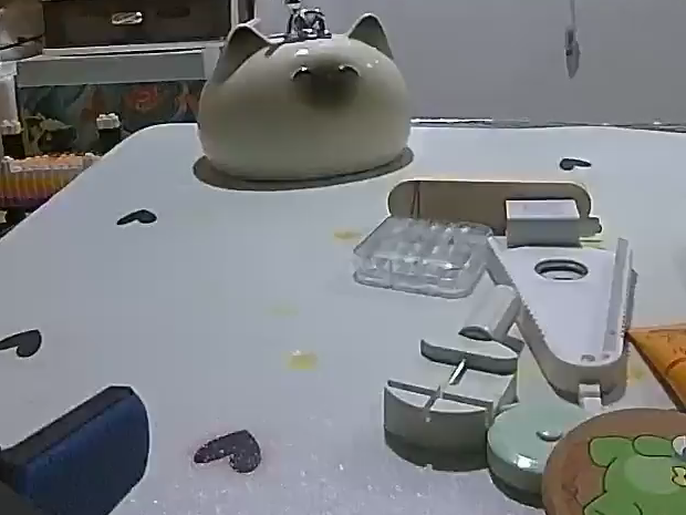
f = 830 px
Suppose a robot must pull the orange tube, not push it, so it lines up with the image centre. Which side of the orange tube should the gripper hold, left or right? left
Sweeping across the image from its left edge, which of the white serrated gadget or the orange tube would the gripper draw level with first? the white serrated gadget
Could the gripper sweep through the whole right half of the photo and hit the pale green disc? yes
Moving sideways, through which edge could the white serrated gadget leave the frame only after the longer trip: right or left? left
